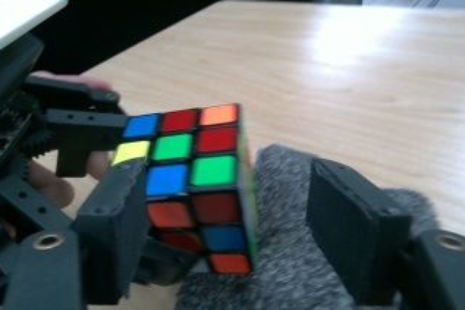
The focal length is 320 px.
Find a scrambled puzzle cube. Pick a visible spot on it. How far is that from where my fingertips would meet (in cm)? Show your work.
Where the fingertips would meet: at (226, 180), depth ~ 11.2 cm
Scrambled puzzle cube: at (189, 143), depth ~ 13.2 cm
Forward = object depth - fingertip depth = 13.2 - 11.2 = 2.0 cm
Right of the fingertips ~ -1.4 cm
Down from the fingertips ~ -1.4 cm
Total distance = sqrt(forward**2 + right**2 + down**2) = sqrt(2.0**2 + (-1.4)**2 + (-1.4)**2) = 2.8 cm
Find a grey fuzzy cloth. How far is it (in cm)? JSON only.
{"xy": [231, 309], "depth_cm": 15.7}
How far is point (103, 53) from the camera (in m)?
1.110
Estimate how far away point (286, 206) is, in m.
0.196
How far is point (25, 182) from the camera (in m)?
0.129
